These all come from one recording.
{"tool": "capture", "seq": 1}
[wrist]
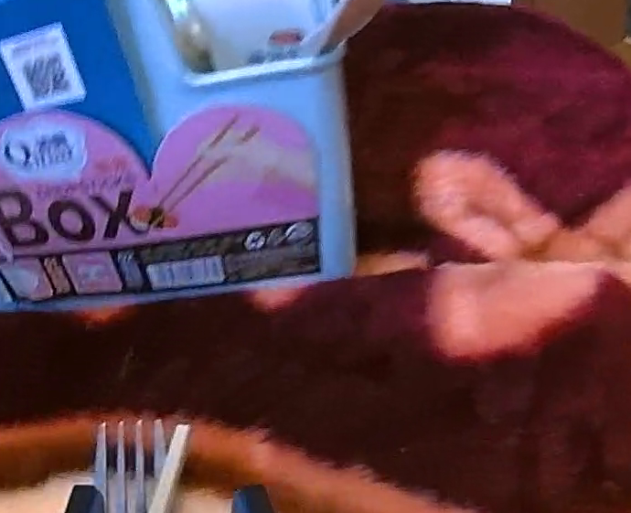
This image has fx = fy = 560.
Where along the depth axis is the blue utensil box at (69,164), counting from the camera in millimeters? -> 160
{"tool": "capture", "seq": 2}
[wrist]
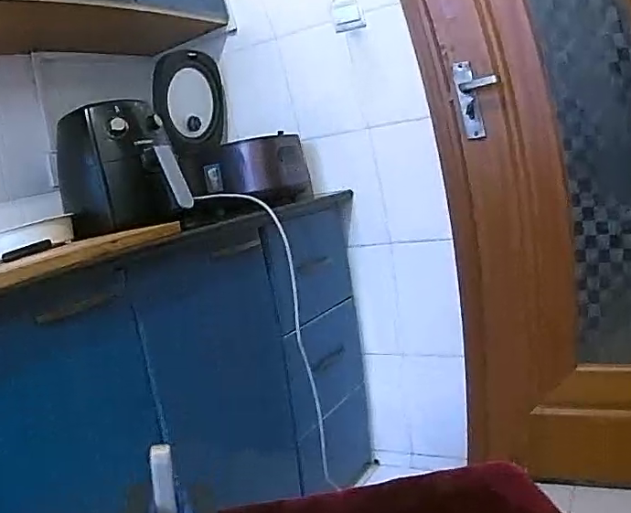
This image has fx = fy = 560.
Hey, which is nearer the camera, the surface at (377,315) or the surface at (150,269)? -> surface at (150,269)
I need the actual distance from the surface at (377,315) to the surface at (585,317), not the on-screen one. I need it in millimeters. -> 559
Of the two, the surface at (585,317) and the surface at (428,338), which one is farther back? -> surface at (428,338)
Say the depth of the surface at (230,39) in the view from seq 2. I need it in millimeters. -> 1526
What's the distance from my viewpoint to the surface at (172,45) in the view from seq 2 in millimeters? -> 1566
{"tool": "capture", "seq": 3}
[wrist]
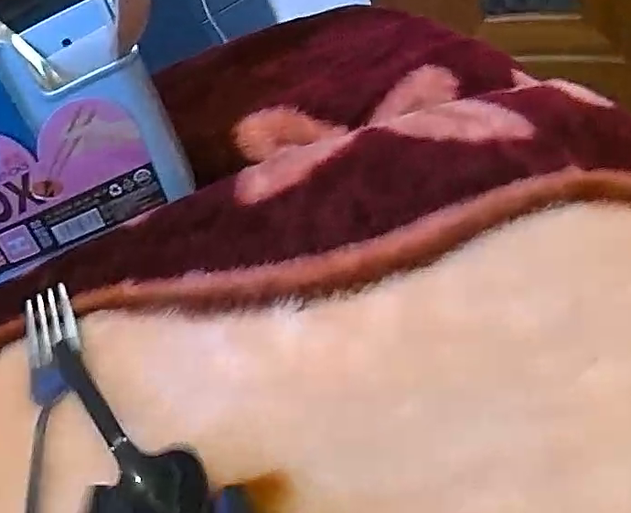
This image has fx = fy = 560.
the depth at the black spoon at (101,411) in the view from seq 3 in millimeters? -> 153
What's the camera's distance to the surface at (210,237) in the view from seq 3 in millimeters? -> 234
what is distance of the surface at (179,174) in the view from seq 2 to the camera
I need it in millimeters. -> 1084
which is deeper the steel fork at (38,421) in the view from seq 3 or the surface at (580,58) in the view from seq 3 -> surface at (580,58) in the view from seq 3
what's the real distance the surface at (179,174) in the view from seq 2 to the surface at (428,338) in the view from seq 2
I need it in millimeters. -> 767
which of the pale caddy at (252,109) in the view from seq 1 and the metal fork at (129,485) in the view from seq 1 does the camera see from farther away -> pale caddy
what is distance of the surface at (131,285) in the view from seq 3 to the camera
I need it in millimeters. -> 220
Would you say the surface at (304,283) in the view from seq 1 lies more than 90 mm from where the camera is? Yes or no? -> Yes.
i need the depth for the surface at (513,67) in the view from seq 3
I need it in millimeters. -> 333
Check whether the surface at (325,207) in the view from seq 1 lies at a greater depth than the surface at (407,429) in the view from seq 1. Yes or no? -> Yes.
